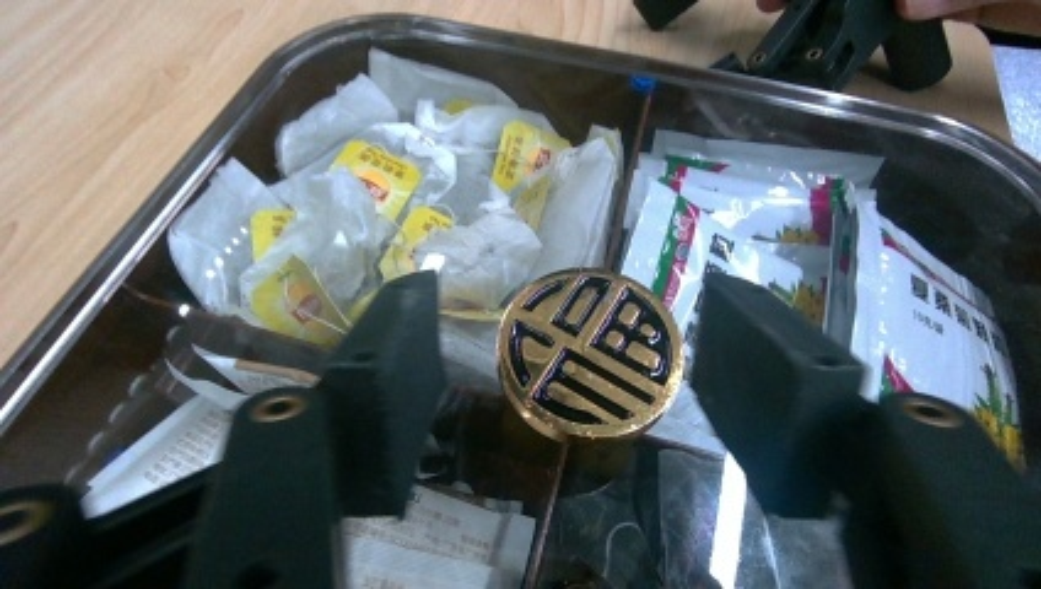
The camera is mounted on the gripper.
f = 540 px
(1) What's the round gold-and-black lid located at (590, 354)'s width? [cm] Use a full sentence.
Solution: The width across the round gold-and-black lid located at (590, 354) works out to 3 cm.
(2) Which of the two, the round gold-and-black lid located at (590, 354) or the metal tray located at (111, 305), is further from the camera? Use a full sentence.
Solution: Between the round gold-and-black lid located at (590, 354) and the metal tray located at (111, 305), the more distant from the lens is the metal tray.
